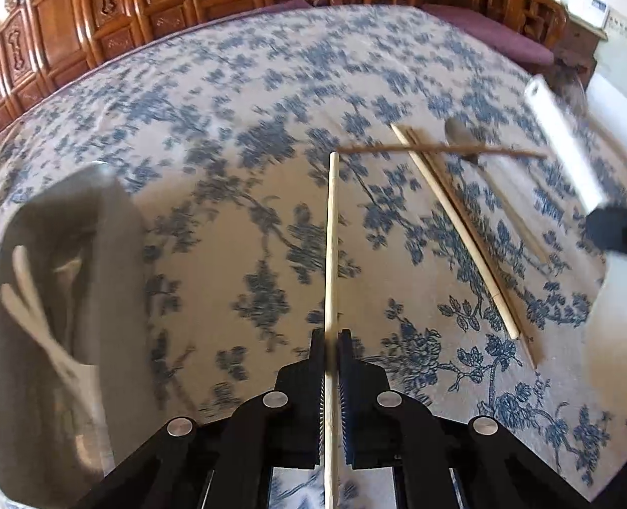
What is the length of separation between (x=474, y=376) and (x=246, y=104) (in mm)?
302

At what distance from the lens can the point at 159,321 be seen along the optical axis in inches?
6.56

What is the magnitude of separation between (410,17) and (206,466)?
28.09 inches

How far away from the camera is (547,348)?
141 mm

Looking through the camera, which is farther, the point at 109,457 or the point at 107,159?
the point at 107,159

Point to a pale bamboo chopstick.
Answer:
(331, 242)

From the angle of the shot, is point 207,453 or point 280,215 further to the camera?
point 280,215

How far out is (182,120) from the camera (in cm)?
27.8

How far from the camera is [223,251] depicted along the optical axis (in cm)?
18.9

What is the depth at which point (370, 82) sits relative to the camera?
0.295m

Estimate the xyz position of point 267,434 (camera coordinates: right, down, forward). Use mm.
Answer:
(-12, 44, 66)

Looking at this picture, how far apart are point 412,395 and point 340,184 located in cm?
14.5

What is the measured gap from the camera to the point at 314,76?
0.305m

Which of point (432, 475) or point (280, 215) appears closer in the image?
point (432, 475)

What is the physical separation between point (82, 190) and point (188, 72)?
0.264 meters

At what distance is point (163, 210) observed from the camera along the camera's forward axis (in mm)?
212

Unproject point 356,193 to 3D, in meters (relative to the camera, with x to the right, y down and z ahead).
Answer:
(0.029, -0.042, 0.208)

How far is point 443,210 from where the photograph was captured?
0.198 m
